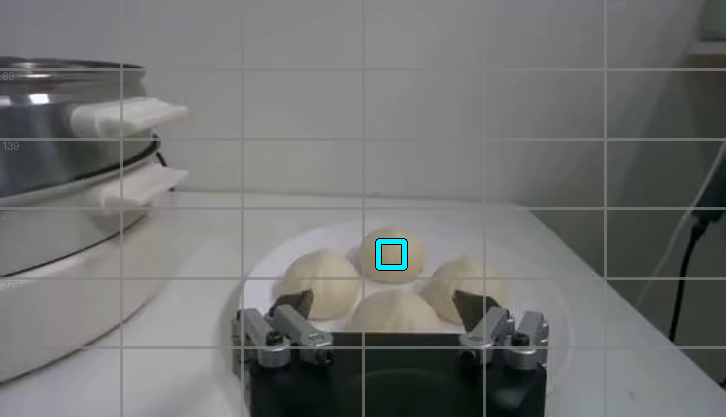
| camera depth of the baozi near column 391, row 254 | 16.2 inches. |
